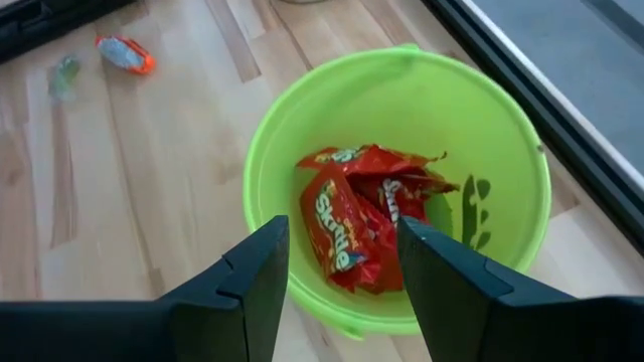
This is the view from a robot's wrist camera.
The left/right gap between the gripper fingers and the orange sweet measures 8.9 in to the left.
The off-center distance of the green cup from the gripper centerline is 1.1 in to the left.
In the wrist camera image, the vertical offset of the orange sweet from the gripper's pointing line is 2.4 in up.
The approach depth from the fingertips to the orange sweet is about 11.3 in.
From where the picture was taken, the green cup is about 7.9 in away.
The up/down offset of the green cup from the tool axis, in the gripper frame, is 0.5 in up.
